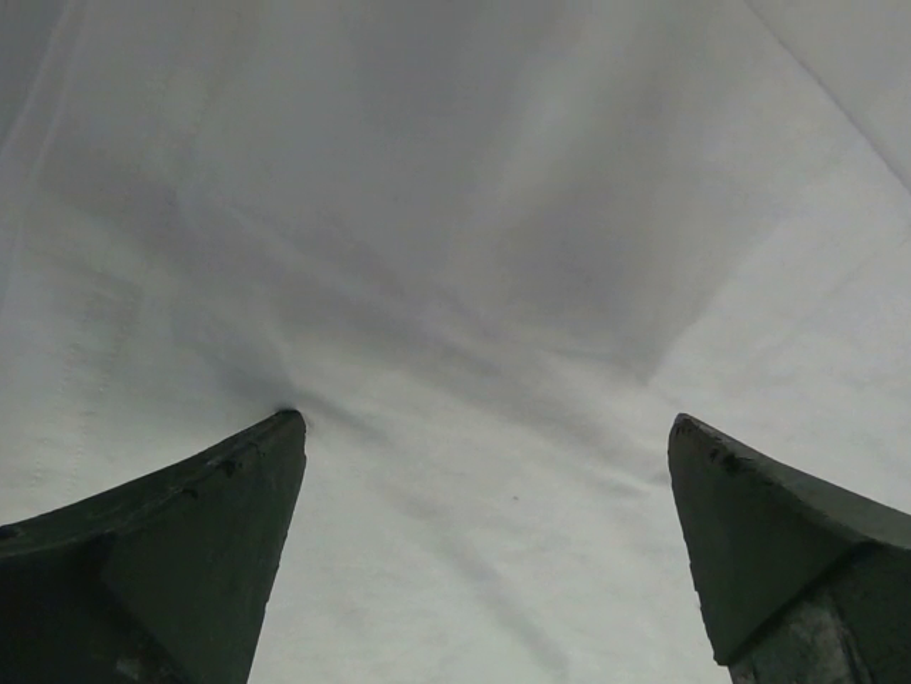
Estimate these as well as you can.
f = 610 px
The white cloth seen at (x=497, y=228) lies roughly 47 mm from the fingertips.
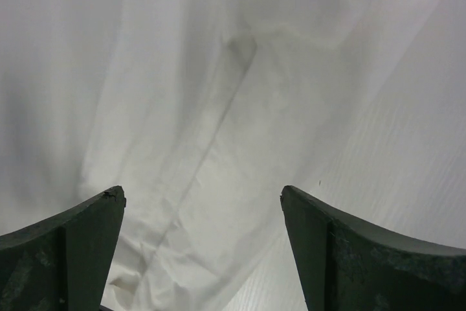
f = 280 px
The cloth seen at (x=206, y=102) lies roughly 136 mm from the fingertips.
